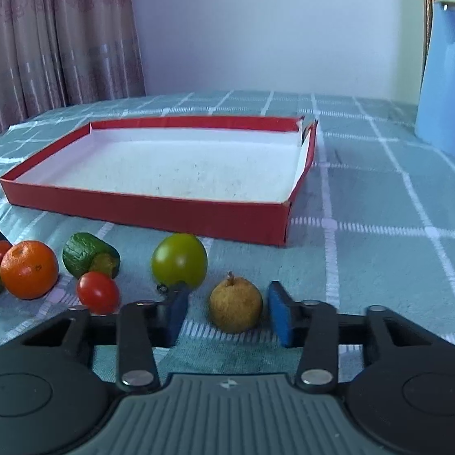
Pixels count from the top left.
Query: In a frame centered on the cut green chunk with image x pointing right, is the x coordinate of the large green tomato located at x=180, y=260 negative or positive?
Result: positive
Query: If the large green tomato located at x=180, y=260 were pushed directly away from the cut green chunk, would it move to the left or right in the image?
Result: right
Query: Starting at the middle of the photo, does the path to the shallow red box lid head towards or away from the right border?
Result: away from
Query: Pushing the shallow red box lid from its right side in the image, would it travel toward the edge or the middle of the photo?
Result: the edge
